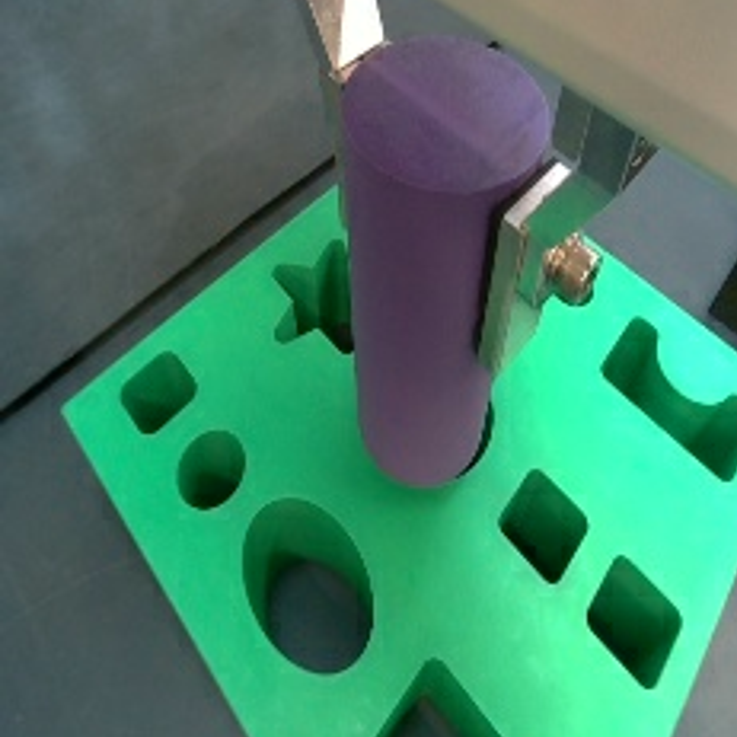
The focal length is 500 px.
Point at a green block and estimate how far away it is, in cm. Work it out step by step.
Position in the image: (559, 604)
Edges: (100, 378), (717, 623)
Size in the image = √((717 − 100)² + (623 − 378)²) = 664 px
True size ≈ 25.4 cm
Depth = focal length × true size / size in the image = 500 × 25.4 / 664 = 19.1 cm
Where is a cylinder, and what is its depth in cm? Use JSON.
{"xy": [438, 132], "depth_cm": 11.4}
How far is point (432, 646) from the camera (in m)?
0.169
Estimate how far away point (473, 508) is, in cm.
19.3
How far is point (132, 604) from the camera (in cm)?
21.9
